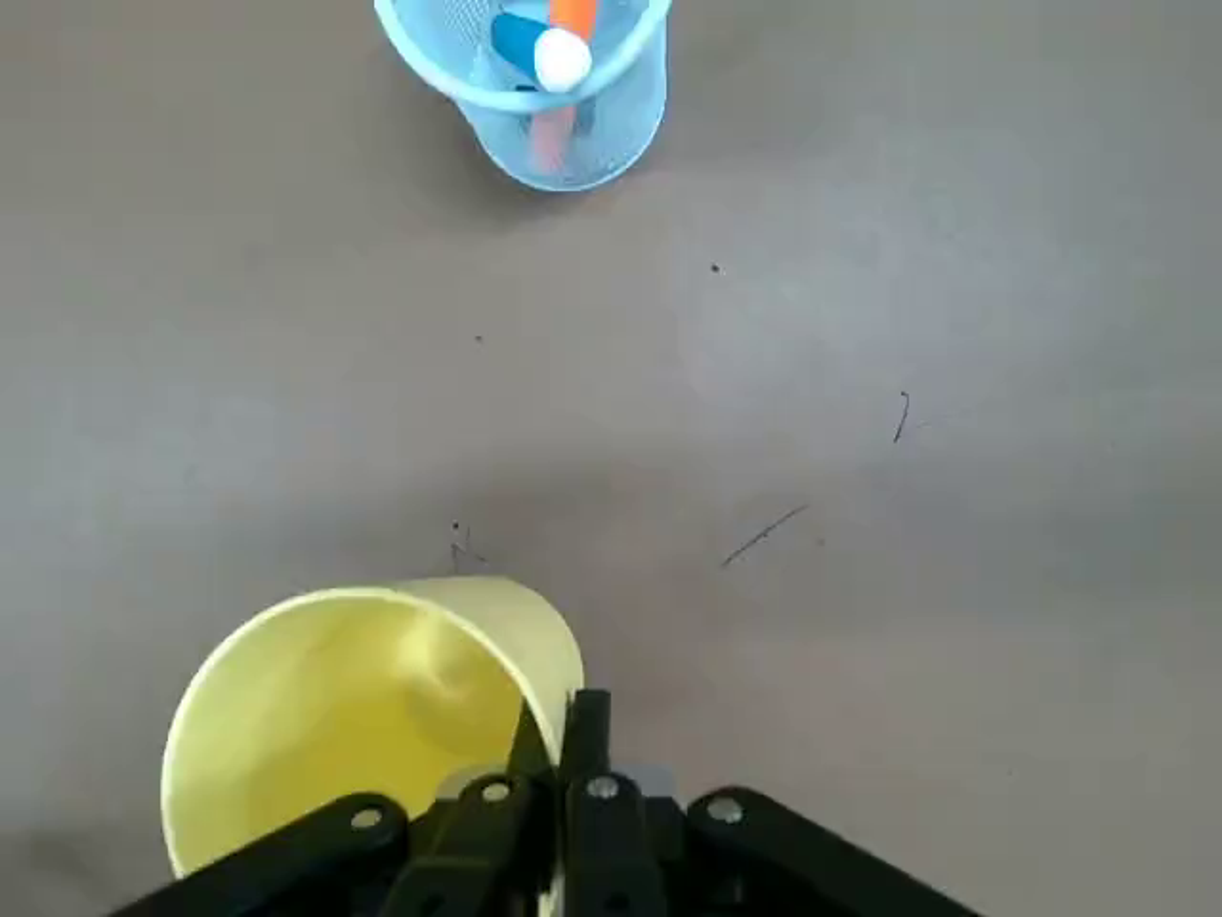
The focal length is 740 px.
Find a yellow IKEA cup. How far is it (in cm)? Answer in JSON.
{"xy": [340, 692], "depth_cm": 18.4}
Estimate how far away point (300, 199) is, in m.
0.32
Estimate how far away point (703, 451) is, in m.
0.31
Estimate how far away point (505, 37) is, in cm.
25.6
